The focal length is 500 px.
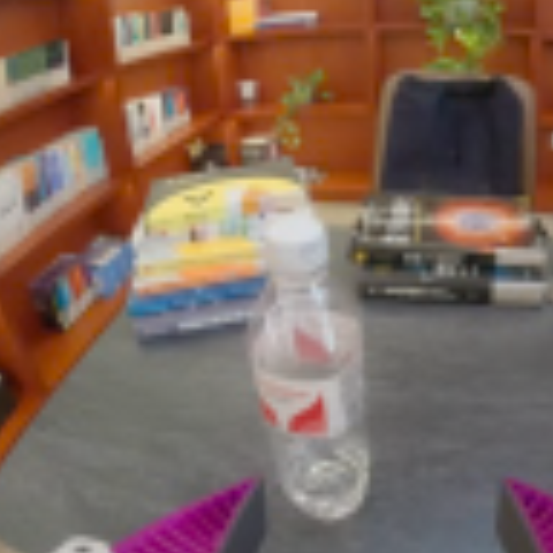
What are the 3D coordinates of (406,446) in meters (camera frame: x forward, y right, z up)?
(0.389, 0.103, -0.140)

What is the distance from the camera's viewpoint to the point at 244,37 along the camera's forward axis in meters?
2.499

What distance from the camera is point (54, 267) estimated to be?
200.0 cm

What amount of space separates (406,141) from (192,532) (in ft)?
3.759

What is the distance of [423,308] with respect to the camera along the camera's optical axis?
55.2cm

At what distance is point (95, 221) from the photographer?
222.3 centimetres

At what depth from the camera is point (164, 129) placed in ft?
8.032

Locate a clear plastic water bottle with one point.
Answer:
(308, 383)

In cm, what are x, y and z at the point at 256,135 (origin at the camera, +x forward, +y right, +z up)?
(296.2, -14.3, 84.5)

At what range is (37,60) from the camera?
63.60 inches

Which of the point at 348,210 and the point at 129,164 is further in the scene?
the point at 348,210

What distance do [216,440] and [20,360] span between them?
1401mm

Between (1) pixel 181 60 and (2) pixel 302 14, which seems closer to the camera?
(2) pixel 302 14

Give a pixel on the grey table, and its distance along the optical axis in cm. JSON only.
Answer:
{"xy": [452, 509], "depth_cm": 32.7}

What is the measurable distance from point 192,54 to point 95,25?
3.339 feet

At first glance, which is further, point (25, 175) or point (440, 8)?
point (440, 8)

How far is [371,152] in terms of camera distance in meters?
2.704

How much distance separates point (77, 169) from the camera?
190.1 cm

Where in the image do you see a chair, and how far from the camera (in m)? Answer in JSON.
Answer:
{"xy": [457, 141], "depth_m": 1.095}

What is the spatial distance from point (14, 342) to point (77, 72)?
1.096m
